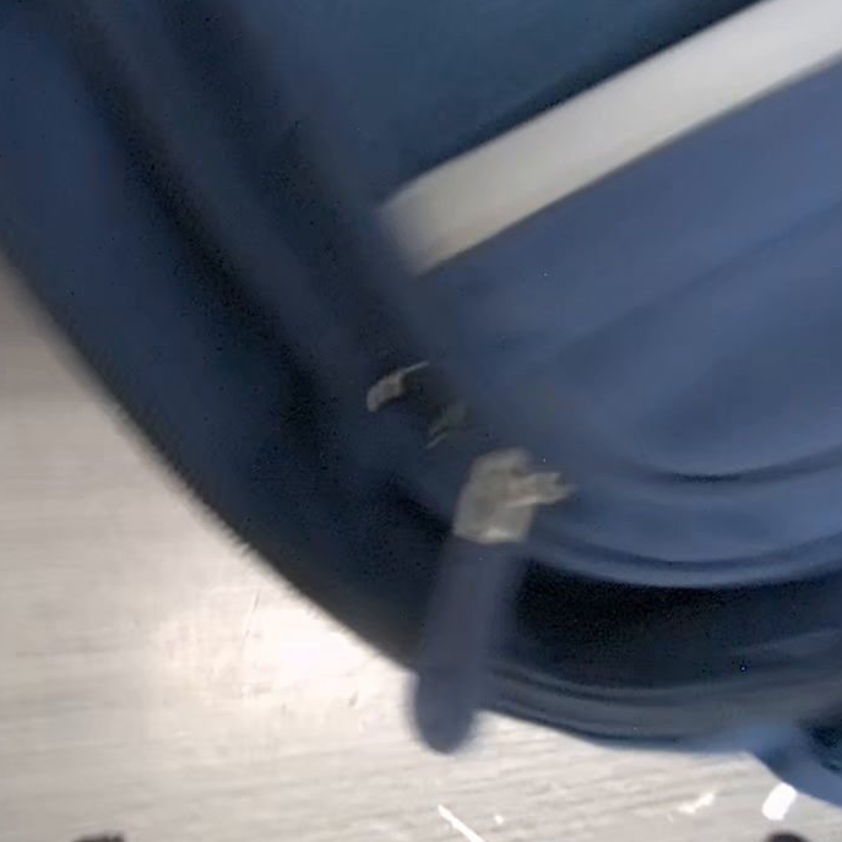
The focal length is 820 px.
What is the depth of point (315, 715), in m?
0.193
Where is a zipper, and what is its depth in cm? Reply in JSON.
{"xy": [484, 563], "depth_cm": 11.9}
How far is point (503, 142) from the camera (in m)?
0.097
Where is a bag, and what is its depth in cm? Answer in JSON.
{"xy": [737, 185], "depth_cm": 10.0}
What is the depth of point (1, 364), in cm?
16.5
